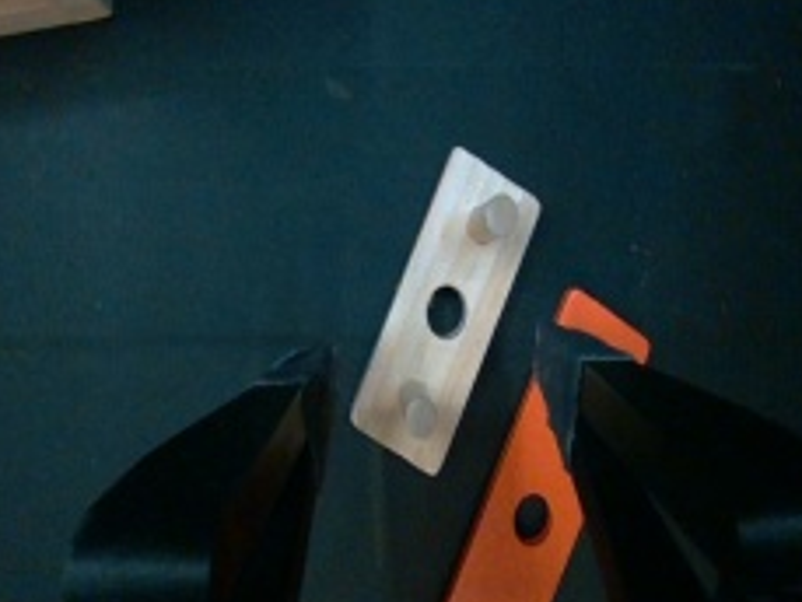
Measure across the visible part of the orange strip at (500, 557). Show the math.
Real span ≈ 3.3 cm
Endpoints: (467, 545), (558, 580)
Span in pixels = √((558 − 467)² + (580 − 545)²) = 97 px
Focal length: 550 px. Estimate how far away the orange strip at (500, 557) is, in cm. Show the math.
Distance = focal length × real span ÷ span in pixels = 550 × 3.3 ÷ 97 = 18.7 cm
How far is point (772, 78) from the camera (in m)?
0.189
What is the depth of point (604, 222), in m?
0.187
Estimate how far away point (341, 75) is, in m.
0.184
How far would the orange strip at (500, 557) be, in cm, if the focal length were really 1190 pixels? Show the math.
Distance = focal length × real span ÷ span in pixels = 1190 × 3.3 ÷ 97 = 40.5 cm
